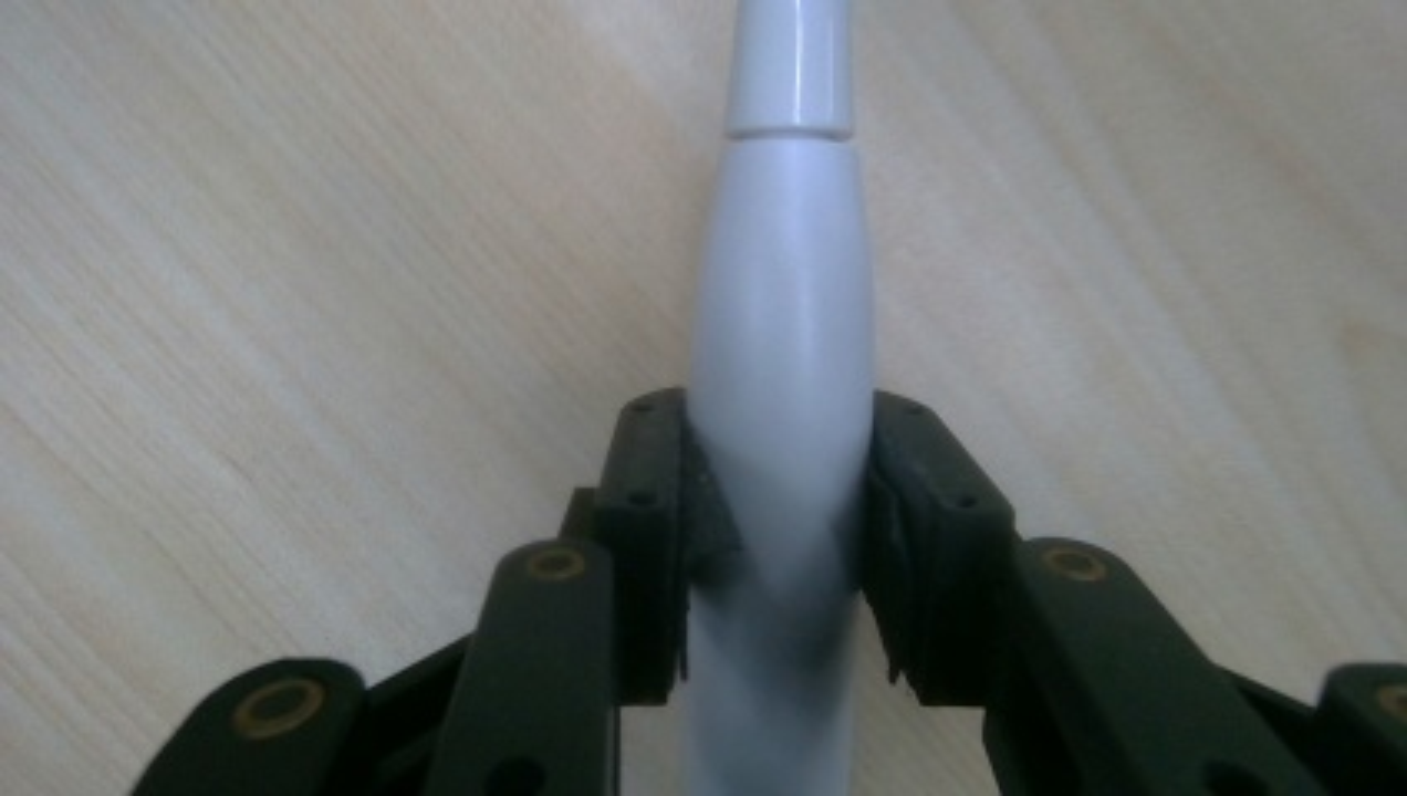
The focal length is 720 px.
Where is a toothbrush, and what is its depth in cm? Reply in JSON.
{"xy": [784, 323], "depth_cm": 8.0}
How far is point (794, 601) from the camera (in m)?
0.085
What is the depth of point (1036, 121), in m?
0.122
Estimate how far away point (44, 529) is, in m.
0.131
